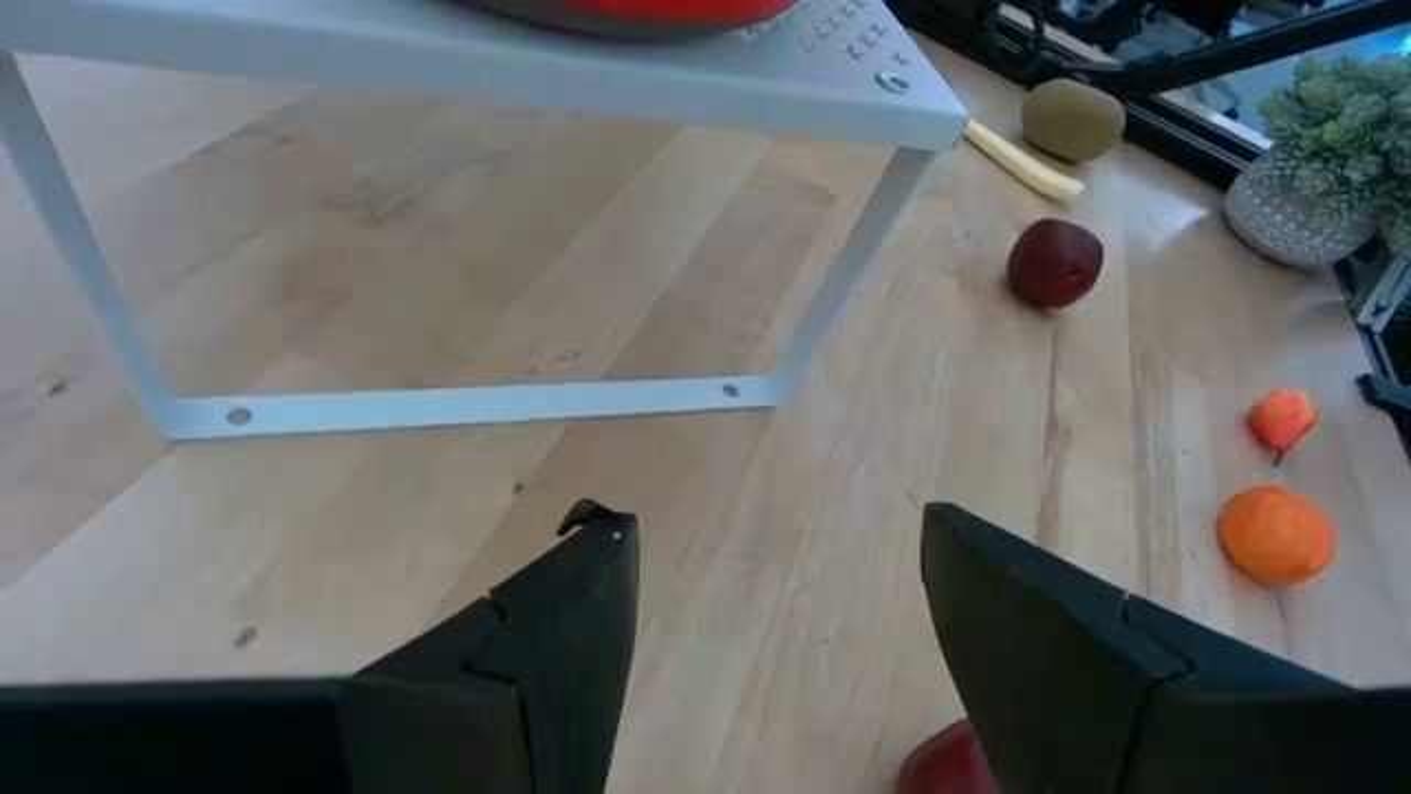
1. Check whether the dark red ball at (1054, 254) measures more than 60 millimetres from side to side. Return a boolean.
false
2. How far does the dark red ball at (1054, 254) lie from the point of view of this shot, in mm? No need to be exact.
roughly 372 millimetres
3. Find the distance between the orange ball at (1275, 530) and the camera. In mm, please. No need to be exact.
roughly 307 millimetres
